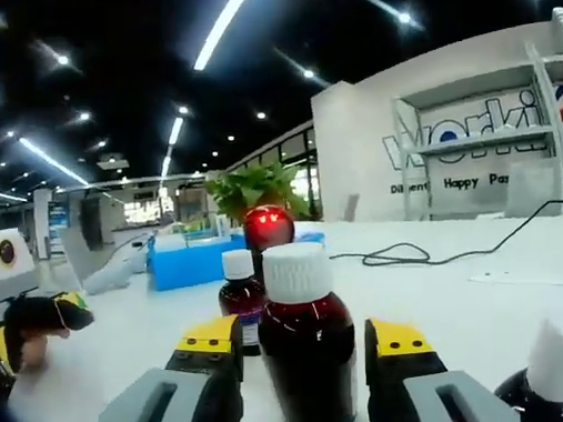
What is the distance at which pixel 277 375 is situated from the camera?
0.087 meters

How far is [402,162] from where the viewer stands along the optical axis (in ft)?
6.165

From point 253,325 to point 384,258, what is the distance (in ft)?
1.104

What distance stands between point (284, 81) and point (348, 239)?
11.052 feet

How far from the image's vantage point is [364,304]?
10.53 inches

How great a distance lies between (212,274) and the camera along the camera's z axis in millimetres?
454

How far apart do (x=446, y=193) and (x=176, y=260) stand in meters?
2.480

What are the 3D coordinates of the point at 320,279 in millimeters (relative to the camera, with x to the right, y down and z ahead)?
(15, 28, 92)

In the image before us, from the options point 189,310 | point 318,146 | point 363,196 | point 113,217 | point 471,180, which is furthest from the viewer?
point 113,217

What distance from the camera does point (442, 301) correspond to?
0.218 m

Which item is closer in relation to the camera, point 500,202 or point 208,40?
point 500,202

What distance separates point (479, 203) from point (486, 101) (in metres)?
1.061

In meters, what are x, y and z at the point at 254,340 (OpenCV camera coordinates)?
(-0.027, 0.116, 0.189)

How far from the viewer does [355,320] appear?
0.769 ft

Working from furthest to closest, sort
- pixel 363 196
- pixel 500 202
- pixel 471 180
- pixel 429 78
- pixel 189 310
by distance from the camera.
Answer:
pixel 363 196 > pixel 429 78 > pixel 471 180 > pixel 500 202 > pixel 189 310

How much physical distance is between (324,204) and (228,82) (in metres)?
2.412

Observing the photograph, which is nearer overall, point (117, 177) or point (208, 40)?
point (208, 40)

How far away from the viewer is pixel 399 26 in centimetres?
184.4

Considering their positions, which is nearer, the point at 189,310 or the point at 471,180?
the point at 189,310

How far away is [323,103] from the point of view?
3103mm

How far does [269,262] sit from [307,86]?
400.0 cm

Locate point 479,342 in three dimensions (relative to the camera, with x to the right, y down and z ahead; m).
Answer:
(0.163, 0.116, 0.123)

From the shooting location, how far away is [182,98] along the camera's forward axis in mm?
3396
